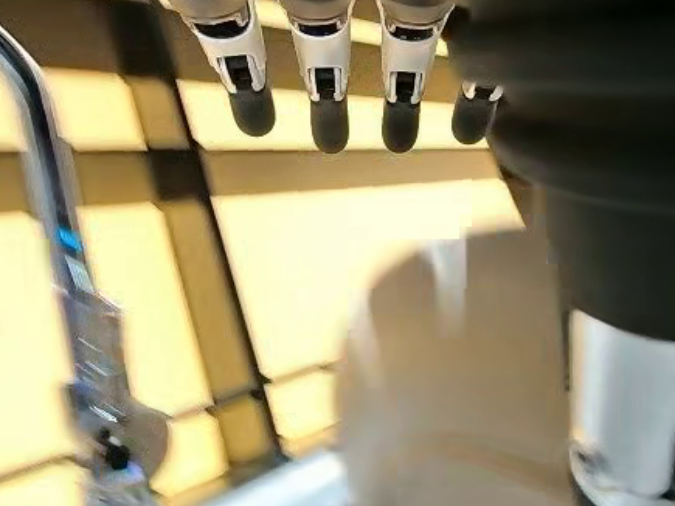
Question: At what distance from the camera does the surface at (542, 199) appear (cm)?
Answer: 7.0

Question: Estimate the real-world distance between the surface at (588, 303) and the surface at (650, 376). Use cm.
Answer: 1.4

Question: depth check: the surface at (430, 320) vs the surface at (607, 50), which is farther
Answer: surface at (430, 320)

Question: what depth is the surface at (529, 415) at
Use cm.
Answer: 11.1

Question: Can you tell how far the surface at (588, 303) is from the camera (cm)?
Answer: 7.2

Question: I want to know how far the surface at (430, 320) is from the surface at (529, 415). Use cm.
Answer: 3.2

